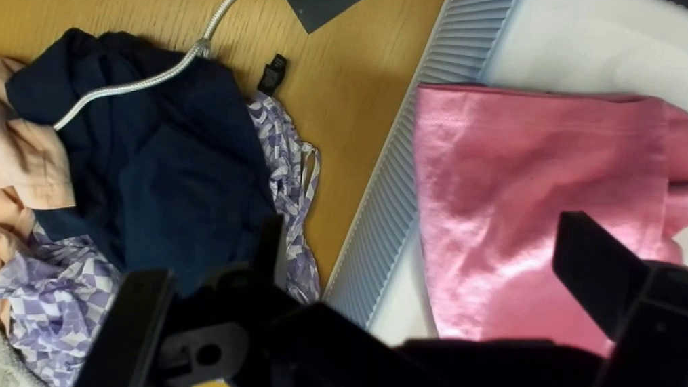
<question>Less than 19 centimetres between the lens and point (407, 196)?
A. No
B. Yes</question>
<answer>A</answer>
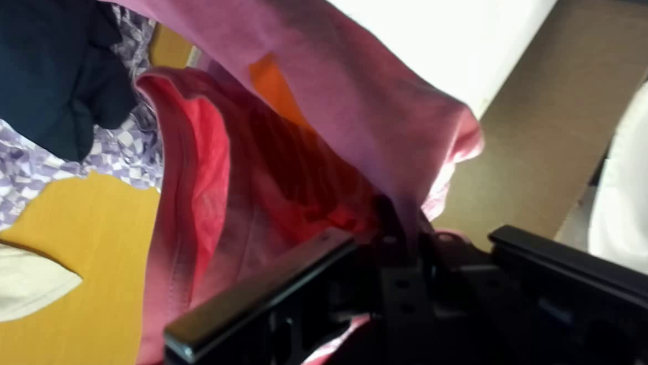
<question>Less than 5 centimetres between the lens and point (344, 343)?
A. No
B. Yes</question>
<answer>A</answer>
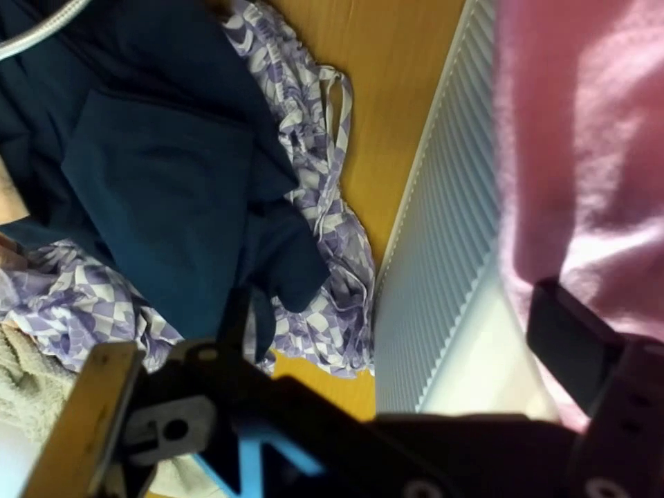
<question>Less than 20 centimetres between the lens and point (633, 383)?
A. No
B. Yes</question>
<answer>B</answer>
